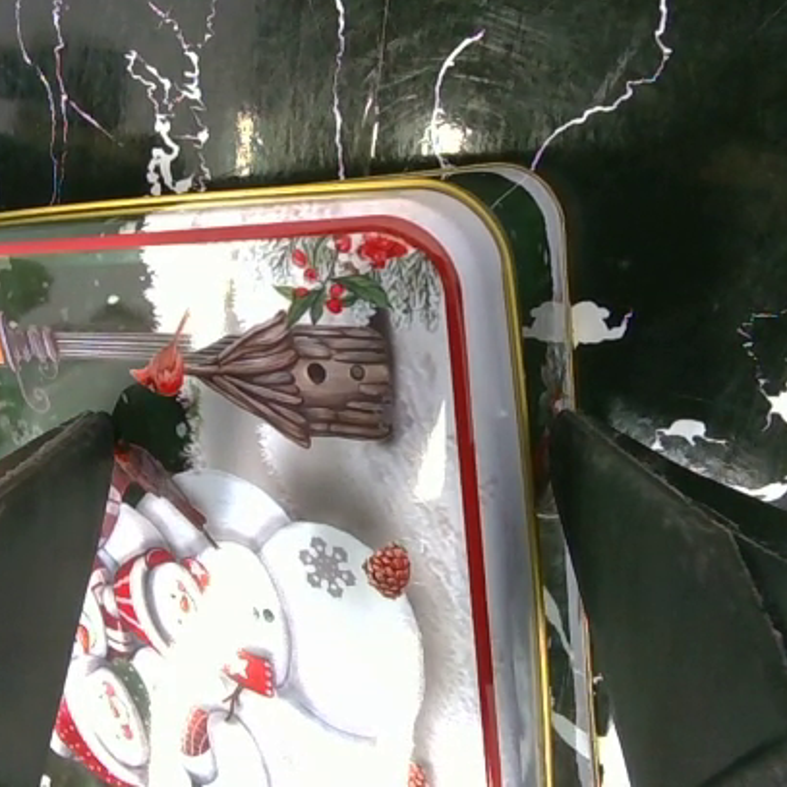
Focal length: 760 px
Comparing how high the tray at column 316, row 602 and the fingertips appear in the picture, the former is lower.
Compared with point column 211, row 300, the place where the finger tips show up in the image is lower.
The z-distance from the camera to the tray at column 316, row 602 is 14 centimeters.
